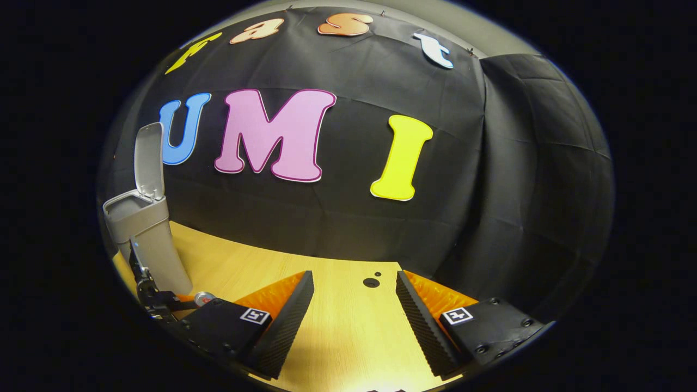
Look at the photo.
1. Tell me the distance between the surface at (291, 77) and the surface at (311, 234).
I'd say 0.604 metres.
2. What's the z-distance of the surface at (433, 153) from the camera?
Estimated at 0.543 metres.
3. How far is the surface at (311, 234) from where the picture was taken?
Close to 0.592 metres.
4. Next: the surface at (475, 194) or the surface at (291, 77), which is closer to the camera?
Going with the surface at (291, 77).
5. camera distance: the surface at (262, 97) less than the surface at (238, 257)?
Yes
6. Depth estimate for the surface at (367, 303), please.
I'd estimate 0.414 metres.
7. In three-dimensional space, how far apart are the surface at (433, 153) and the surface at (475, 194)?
They're about 0.328 metres apart.
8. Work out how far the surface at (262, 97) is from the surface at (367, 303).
approx 0.746 metres
